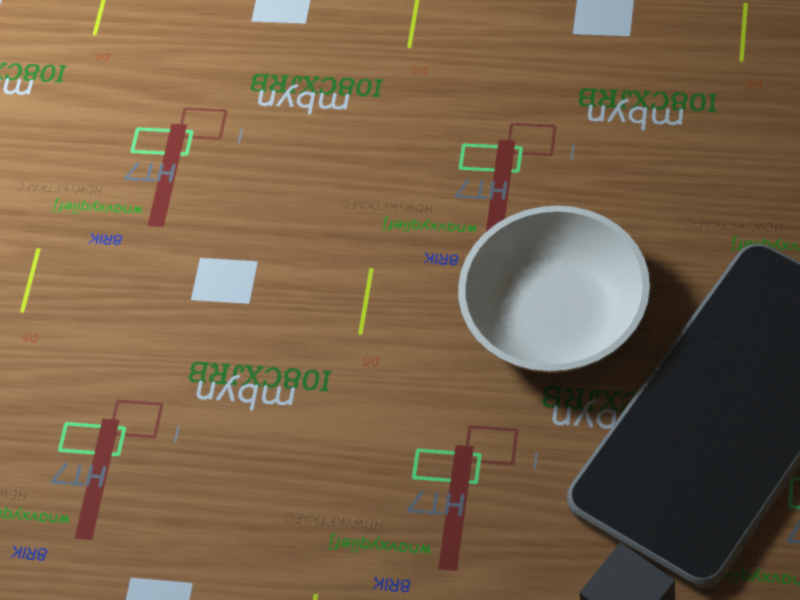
(1) Need depth of the bowl at (554, 288) from the camera.
Solution: ~91.7 cm
(2) Need depth of the phone at (706, 429) from the camera.
Solution: ~86.9 cm
(3) Need depth of the spot at pixel (473, 266) from the camera.
Solution: ~90.8 cm
(4) Need depth of the spot at pixel (697, 548) from the camera.
Solution: ~84.3 cm
(5) Need depth of the spot at pixel (696, 239) from the camera.
Solution: ~92.5 cm
(6) Need depth of the spot at pixel (690, 267) from the camera.
Solution: ~91.8 cm
